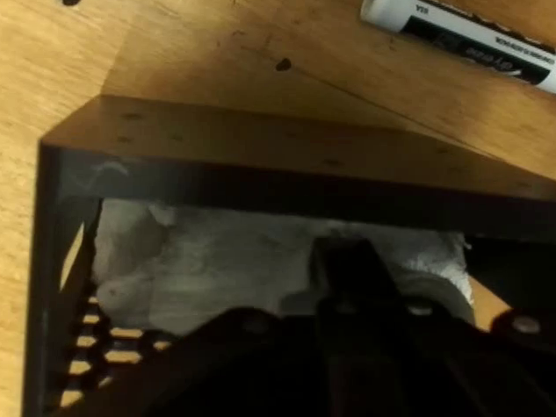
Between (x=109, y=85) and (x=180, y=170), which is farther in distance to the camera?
(x=109, y=85)

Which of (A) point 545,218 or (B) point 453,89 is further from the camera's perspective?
(B) point 453,89

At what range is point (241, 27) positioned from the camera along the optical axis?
0.260 m

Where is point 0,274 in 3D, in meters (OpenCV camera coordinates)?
(-0.119, 0.028, 0.268)

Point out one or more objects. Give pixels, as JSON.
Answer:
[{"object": "white towel", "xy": [226, 257]}]

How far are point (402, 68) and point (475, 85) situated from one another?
3.3cm

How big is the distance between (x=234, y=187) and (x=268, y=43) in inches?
5.61

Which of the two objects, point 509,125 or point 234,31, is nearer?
point 234,31

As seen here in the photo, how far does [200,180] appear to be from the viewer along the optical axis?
0.440 feet

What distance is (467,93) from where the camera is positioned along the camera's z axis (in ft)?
0.927

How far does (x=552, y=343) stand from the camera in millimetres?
120

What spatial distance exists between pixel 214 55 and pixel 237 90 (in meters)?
0.017

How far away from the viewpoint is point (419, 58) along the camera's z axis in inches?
10.84

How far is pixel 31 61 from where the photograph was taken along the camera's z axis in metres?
0.249

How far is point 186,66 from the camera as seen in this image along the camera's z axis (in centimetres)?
26.0

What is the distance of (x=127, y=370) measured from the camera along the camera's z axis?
0.105m

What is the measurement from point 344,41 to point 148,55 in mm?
81

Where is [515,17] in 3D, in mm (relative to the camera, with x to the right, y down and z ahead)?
(99, -81, 278)
